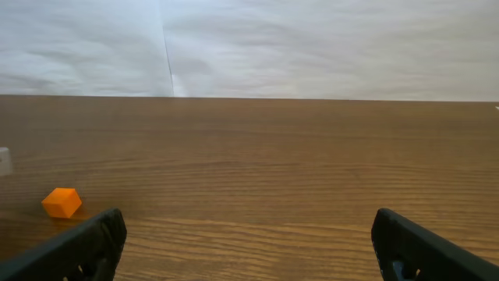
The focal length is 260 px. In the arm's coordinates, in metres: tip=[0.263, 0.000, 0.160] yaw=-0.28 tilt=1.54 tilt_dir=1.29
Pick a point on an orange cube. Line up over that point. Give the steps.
Orange cube: at (61, 202)
Going straight down, the gripper lands: below the picture
Error right in the picture ≈ -0.236 m
Error up in the picture ≈ 0.159 m
Picture right, in the arm's axes = (cos(yaw), sin(yaw)) = (cos(-0.28), sin(-0.28)) = (0.961, -0.276)
Picture up, in the arm's axes = (-sin(yaw), cos(yaw)) = (0.276, 0.961)
Move = error right * picture right + error up * picture up = -0.236 * (0.961, -0.276) + 0.159 * (0.276, 0.961) = (-0.183, 0.218) m
Goal = tip + move = (0.263, 0.000) + (-0.183, 0.218) = (0.080, 0.218) m
Length of the move = sqrt((-0.183)^2 + 0.218^2) = 0.285 m
Already lined up (within 0.02 m)? 0.285 >= 0.02, so no
